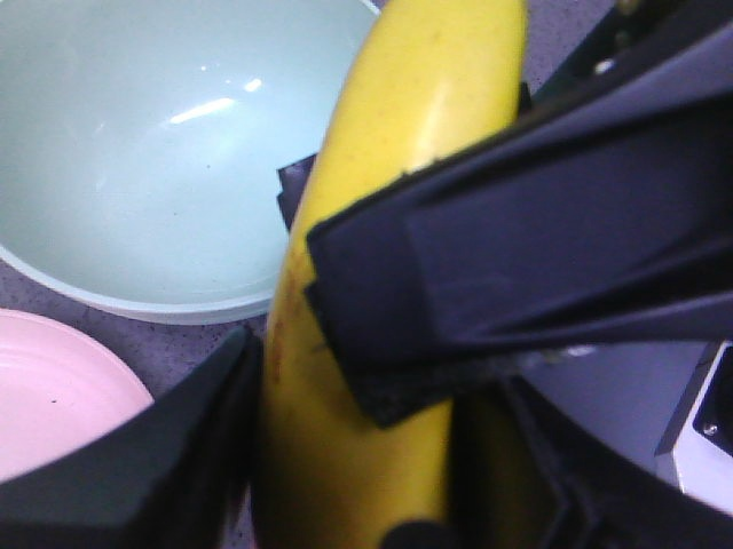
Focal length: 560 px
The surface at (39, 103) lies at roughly eleven inches from the camera.
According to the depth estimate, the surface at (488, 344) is three inches from the camera.
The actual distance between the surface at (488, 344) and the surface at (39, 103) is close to eleven inches.
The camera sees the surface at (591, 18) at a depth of seventeen inches.
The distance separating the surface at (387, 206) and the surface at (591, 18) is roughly eighteen inches.
